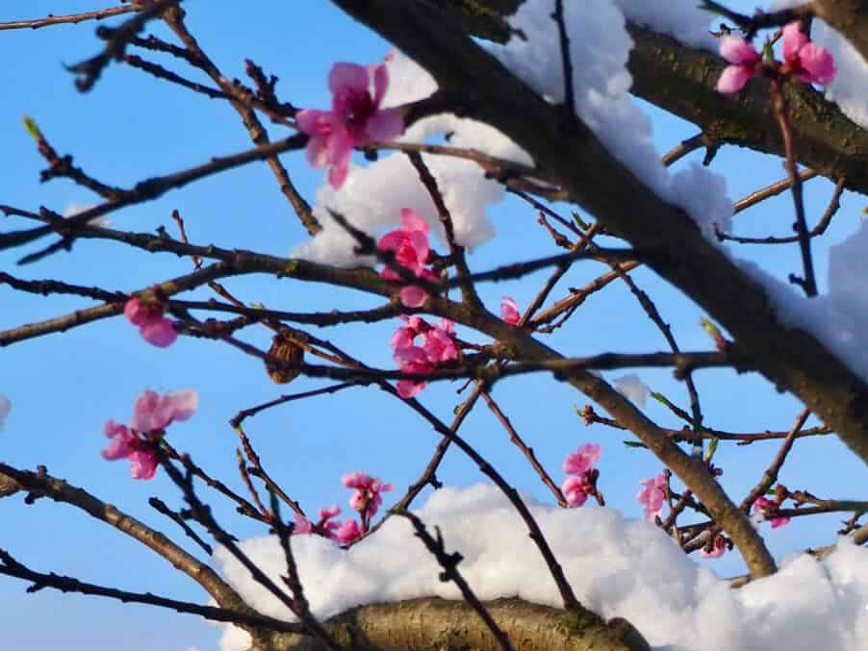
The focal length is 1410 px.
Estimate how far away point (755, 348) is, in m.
0.44
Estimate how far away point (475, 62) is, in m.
0.43
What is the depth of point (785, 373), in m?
0.44
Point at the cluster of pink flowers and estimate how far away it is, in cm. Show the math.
Pixel: (349, 118)
Opposite edges: (321, 166), (381, 64)
Span in the image = sqrt((381 - 321)^2 + (166 - 64)^2) = 118 px
Physical span ≈ 3.8 cm
Distance = focal length * physical span / span in the image = 1410 * 3.8 / 118 = 45.4 cm
